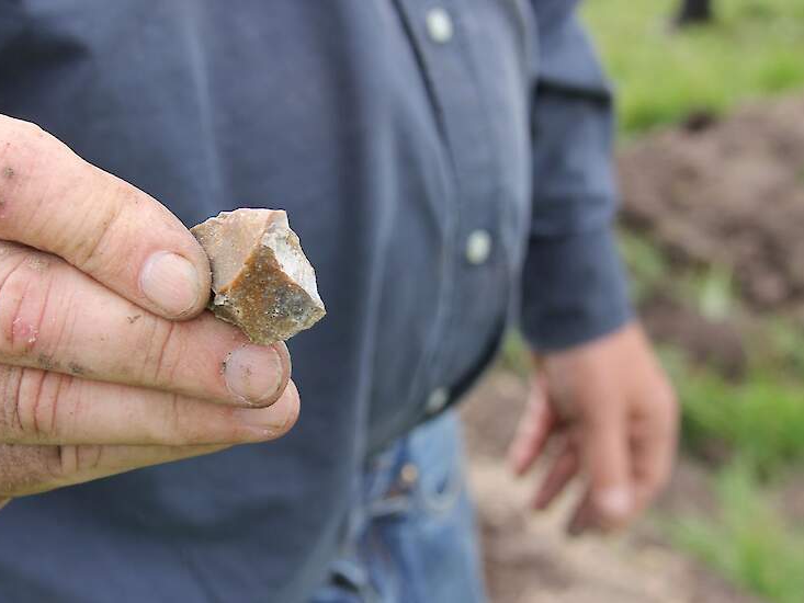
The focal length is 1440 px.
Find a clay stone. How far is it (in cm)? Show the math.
Location: (260, 274)
Opposite edges: (223, 212), (294, 333)
Apparent size = √((294 − 223)² + (333 − 212)²) = 140 px
Physical size ≈ 2.8 cm
Distance = focal length × physical size ÷ apparent size = 1440 × 2.8 ÷ 140 = 28.8 cm
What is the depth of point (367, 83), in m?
0.37
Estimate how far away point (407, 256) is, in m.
0.40
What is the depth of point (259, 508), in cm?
37.2
